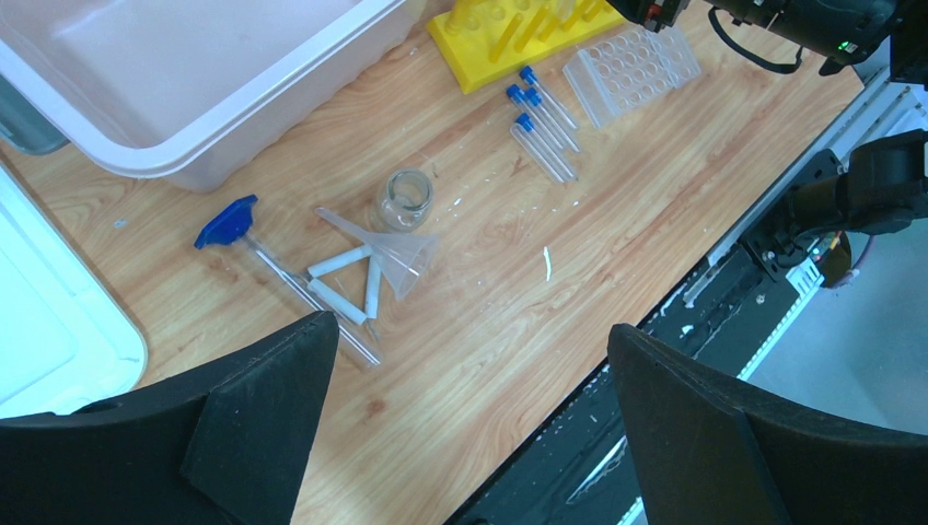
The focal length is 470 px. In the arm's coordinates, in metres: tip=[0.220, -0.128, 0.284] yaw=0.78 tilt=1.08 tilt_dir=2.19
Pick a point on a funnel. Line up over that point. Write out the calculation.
Funnel: at (404, 251)
Going straight down, the gripper lands at: (385, 342)
Gap right in the picture: about 0.009 m
Gap up in the picture: about 0.076 m
Picture right, in the arm's axes = (cos(yaw), sin(yaw)) = (cos(0.78), sin(0.78)) = (0.711, 0.703)
Picture up, in the arm's axes = (-sin(yaw), cos(yaw)) = (-0.703, 0.711)
Move = gap right * picture right + gap up * picture up = 0.009 * (0.711, 0.703) + 0.076 * (-0.703, 0.711) = (-0.047, 0.060) m
Target = tip + move = (0.220, -0.128) + (-0.047, 0.060) = (0.173, -0.068) m
Distance to move = sqrt((-0.047)^2 + 0.060^2) = 0.076 m
Lined up before the move (within 0.02 m)? 0.076 >= 0.02, so no
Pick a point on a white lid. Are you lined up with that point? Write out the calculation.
White lid: at (72, 343)
Going straight down, the gripper lands at: (385, 342)
Gap right in the picture: about -0.226 m
Gap up in the picture: about -0.007 m
Picture right, in the arm's axes = (cos(yaw), sin(yaw)) = (cos(0.78), sin(0.78)) = (0.711, 0.703)
Picture up, in the arm's axes = (-sin(yaw), cos(yaw)) = (-0.703, 0.711)
Move = gap right * picture right + gap up * picture up = -0.226 * (0.711, 0.703) + (-0.007) * (-0.703, 0.711) = (-0.156, -0.164) m
Target = tip + move = (0.220, -0.128) + (-0.156, -0.164) = (0.064, -0.292) m
Distance to move = sqrt((-0.156)^2 + (-0.164)^2) = 0.226 m
Lined up (within 0.02 m)? 0.226 >= 0.02, so no
